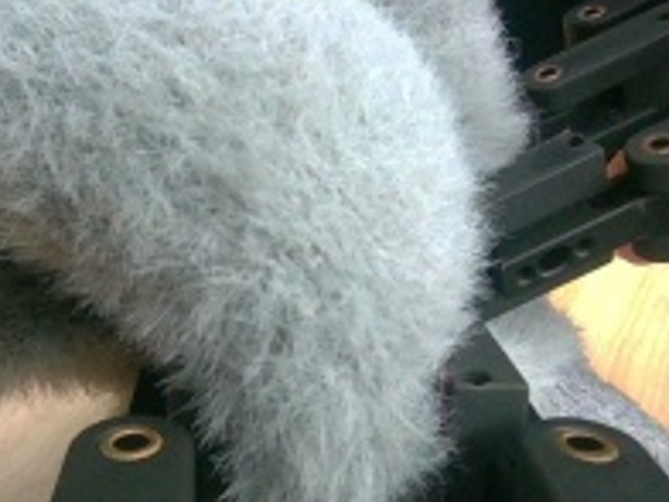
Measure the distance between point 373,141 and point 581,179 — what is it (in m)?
0.05

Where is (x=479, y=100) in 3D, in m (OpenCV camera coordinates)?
(0.023, -0.024, 0.124)

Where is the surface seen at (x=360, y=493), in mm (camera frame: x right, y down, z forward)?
(3, 27, 82)

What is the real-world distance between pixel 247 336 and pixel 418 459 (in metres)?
0.02

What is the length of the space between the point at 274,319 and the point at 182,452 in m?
0.02

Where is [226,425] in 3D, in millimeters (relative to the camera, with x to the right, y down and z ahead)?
(-12, 19, 80)

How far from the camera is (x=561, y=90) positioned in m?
0.15

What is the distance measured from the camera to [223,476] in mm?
81

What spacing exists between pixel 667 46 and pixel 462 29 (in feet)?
0.16

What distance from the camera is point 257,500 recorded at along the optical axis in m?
0.08

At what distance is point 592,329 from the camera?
40.9cm

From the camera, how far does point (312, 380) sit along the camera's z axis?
8.0cm

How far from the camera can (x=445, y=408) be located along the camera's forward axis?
0.285ft

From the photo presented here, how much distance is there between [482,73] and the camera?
0.13 m

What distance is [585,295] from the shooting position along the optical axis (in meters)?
0.43

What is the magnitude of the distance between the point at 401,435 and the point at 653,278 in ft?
1.40

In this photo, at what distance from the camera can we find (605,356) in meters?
0.40
